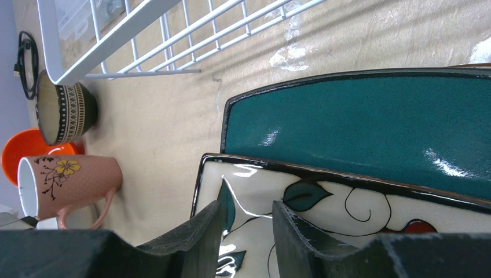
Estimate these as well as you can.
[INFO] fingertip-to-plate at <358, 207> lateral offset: Right: 57 millimetres.
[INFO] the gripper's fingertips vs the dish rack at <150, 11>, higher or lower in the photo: Lower.
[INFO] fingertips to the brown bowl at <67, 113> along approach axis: 202 millimetres.
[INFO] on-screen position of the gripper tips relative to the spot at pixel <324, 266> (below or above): Above.
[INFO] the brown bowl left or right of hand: Left.
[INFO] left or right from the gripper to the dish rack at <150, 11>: Left.
